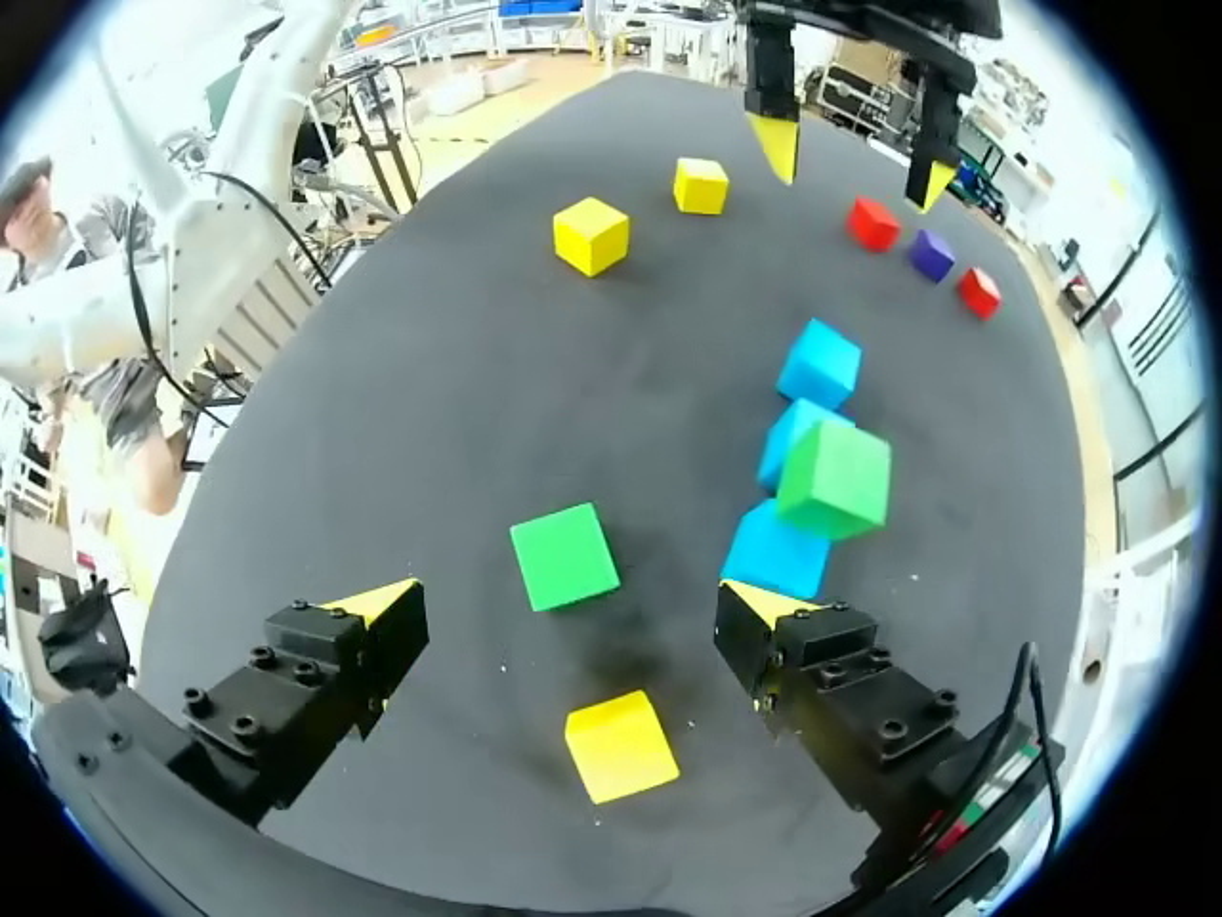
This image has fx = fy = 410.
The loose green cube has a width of 0.03m.
